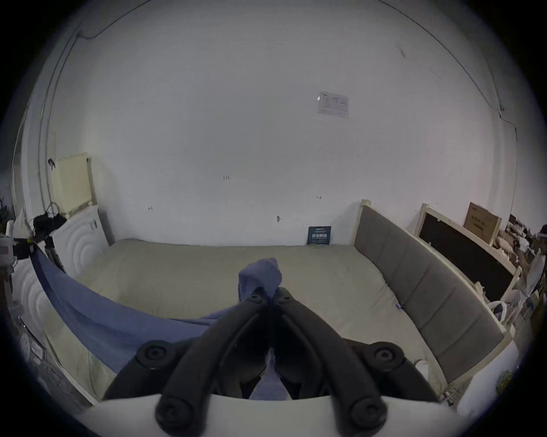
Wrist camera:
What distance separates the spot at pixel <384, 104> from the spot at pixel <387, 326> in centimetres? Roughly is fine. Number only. 138
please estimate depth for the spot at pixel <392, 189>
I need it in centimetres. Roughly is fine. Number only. 106
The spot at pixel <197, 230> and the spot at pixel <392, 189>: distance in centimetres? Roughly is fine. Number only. 154
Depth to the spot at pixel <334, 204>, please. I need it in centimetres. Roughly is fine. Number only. 109
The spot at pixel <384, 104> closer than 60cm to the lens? No.
